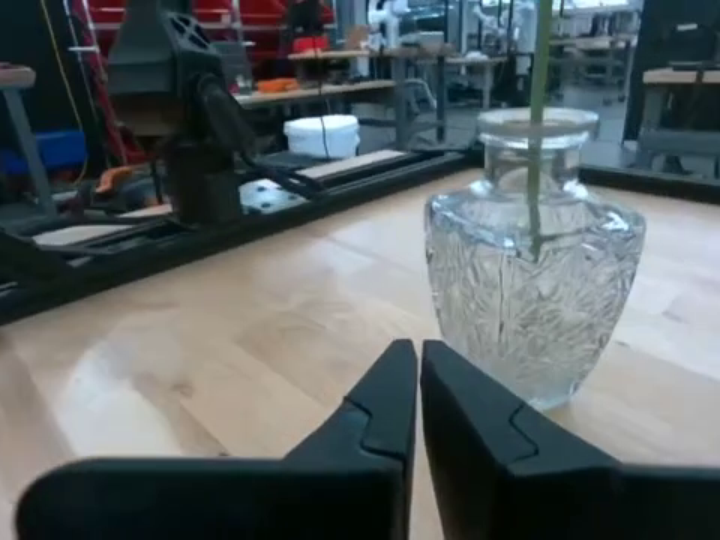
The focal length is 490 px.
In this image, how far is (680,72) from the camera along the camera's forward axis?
2225 mm

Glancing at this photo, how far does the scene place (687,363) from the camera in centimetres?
24.0

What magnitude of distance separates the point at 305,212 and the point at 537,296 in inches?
12.19

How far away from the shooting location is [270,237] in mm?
437

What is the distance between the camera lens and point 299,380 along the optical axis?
0.812 feet

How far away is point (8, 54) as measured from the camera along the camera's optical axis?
3.138 m

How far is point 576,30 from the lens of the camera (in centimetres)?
488.4

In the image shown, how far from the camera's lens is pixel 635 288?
31.4cm

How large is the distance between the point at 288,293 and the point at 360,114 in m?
4.055

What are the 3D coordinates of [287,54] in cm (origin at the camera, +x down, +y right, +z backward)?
(-184.3, -62.2, -417.3)

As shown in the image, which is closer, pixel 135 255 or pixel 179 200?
pixel 135 255

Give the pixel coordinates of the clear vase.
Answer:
(534,270)

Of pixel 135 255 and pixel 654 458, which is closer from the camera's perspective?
pixel 654 458

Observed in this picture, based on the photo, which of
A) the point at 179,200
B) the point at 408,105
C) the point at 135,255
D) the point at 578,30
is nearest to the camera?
the point at 135,255

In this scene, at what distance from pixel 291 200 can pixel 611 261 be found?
327 millimetres

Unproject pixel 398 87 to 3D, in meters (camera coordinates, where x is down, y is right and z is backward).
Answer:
(-1.342, 0.283, -3.570)

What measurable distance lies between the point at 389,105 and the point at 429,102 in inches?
23.61

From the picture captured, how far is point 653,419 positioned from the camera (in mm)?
208
